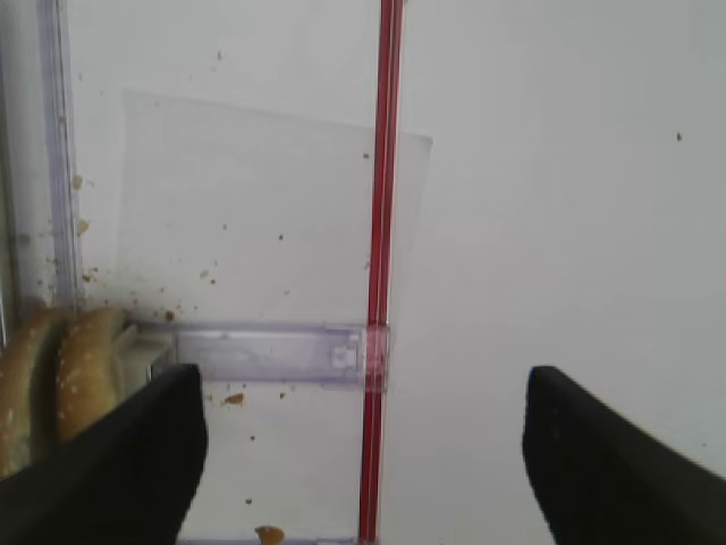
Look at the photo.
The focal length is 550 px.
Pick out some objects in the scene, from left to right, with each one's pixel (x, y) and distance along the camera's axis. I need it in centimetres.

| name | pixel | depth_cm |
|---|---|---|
| brown bread bun | [27, 365] | 21.8 |
| brown bread bun | [89, 386] | 22.4 |

